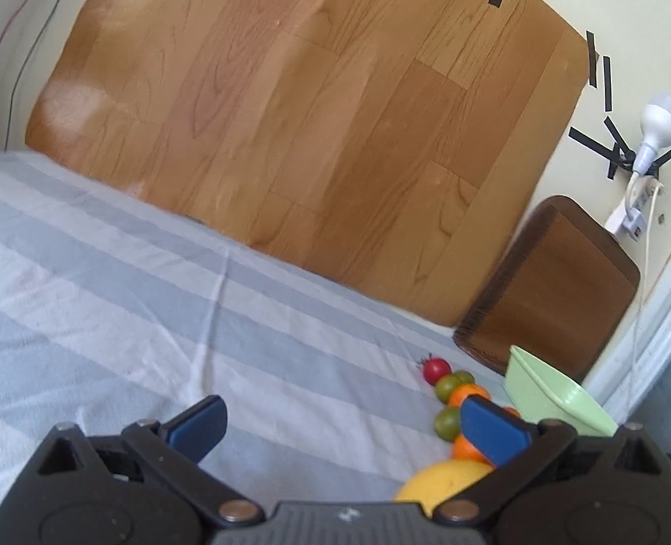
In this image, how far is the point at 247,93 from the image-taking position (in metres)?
0.450

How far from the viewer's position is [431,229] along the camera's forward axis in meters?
0.546

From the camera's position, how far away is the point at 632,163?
20.09 inches

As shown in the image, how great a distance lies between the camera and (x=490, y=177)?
0.519m

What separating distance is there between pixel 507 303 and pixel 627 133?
0.408 m

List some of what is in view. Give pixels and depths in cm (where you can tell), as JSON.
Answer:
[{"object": "pale green bowl", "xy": [555, 393]}, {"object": "wood-grain board", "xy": [289, 118], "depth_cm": 46.9}, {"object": "lemon", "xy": [445, 484]}, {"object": "dark brown board", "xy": [555, 288], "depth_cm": 58.4}]

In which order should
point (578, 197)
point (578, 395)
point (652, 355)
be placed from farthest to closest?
point (652, 355) → point (578, 197) → point (578, 395)

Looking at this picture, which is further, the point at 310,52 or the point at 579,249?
the point at 579,249

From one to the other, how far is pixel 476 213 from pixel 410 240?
0.113 metres

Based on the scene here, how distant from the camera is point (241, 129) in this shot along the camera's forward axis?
46.6 cm

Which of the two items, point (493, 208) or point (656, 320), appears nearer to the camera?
point (493, 208)

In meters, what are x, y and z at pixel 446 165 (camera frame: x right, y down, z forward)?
(0.157, -0.157, 0.509)

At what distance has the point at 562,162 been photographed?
0.514m

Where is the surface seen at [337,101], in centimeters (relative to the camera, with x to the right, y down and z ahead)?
(0.0, -23.0, 46.6)

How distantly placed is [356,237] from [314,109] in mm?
192

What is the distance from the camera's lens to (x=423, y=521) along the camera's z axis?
0.052 meters

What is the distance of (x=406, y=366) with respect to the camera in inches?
12.38

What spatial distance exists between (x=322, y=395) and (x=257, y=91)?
1.320 ft
